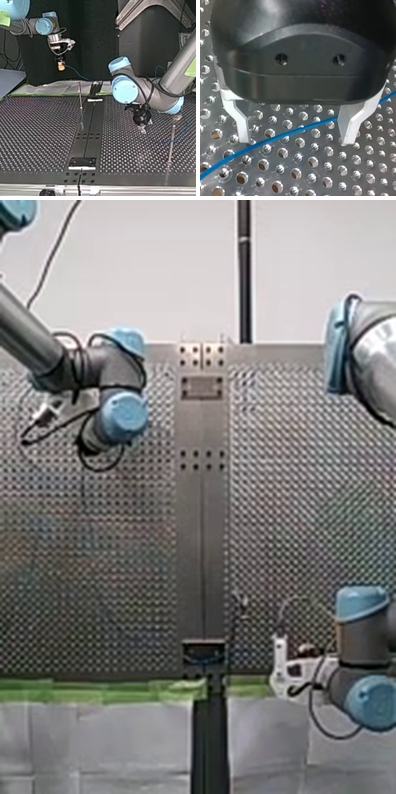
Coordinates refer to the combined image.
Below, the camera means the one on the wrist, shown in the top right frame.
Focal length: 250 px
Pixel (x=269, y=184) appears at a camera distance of 18.9 cm.
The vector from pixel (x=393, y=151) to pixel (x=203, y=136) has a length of 17.9 cm.
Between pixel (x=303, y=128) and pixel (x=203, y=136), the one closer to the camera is pixel (x=203, y=136).
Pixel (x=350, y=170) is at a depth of 22.1 cm.
